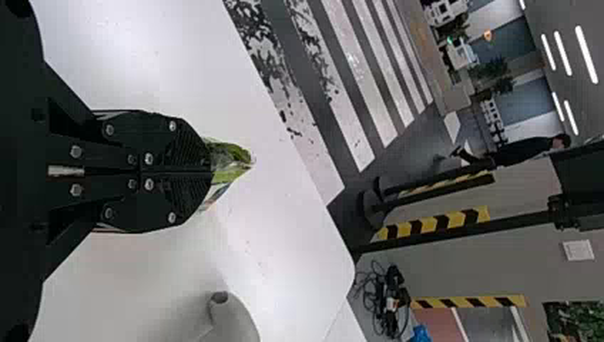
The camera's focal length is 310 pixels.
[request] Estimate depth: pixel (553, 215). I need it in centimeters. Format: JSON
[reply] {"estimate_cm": 114}
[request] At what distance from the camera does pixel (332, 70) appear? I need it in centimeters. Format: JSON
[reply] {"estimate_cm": 266}
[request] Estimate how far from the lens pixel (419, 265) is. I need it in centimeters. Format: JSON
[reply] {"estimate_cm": 231}
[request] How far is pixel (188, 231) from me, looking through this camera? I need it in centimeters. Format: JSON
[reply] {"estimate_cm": 38}
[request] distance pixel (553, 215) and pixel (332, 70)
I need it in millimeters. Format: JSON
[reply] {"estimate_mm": 1963}
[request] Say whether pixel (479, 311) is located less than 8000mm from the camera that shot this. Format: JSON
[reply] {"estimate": true}
